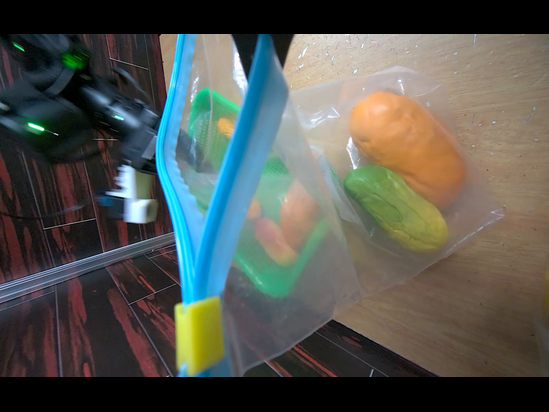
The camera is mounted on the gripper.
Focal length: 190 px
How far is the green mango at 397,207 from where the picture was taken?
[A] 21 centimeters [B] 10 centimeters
[A] 21 centimeters
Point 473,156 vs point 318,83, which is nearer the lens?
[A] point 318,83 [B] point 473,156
[B] point 473,156
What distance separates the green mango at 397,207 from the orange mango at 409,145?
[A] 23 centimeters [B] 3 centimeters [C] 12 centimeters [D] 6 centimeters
[D] 6 centimeters
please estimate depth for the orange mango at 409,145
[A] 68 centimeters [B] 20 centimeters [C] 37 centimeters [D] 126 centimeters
[B] 20 centimeters
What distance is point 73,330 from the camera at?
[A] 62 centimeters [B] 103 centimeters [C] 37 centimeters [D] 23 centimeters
[C] 37 centimeters
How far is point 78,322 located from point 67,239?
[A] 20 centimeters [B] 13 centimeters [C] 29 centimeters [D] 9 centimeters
[C] 29 centimeters
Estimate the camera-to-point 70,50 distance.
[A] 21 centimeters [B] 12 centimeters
[A] 21 centimeters
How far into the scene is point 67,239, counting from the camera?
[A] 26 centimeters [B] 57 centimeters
[B] 57 centimeters
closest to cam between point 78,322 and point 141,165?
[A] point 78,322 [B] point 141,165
[B] point 141,165
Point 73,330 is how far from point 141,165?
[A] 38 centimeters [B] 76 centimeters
[A] 38 centimeters
